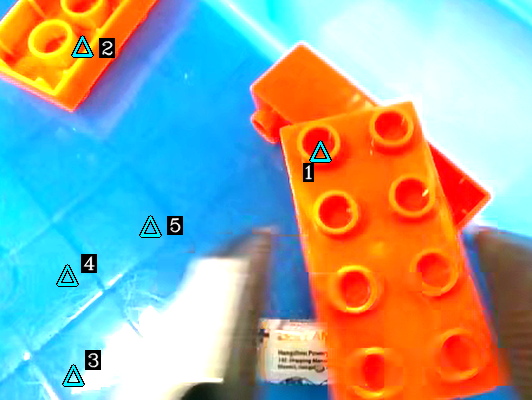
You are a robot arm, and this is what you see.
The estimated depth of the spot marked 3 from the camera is 11.4 centimeters.
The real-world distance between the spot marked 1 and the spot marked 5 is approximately 5.1 centimeters.
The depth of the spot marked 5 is 12.5 centimeters.
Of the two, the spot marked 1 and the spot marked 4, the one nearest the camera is the spot marked 1.
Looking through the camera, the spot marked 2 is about 13.7 centimeters away.
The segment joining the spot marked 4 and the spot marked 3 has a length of 2.5 centimeters.
